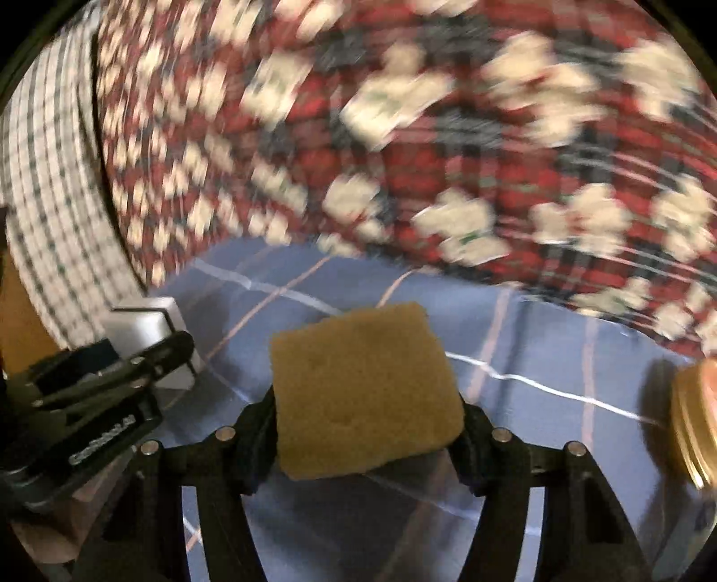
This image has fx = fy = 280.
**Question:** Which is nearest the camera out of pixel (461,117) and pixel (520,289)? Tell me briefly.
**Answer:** pixel (461,117)

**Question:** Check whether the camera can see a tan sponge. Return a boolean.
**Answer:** true

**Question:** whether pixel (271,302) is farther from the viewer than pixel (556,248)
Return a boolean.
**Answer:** true

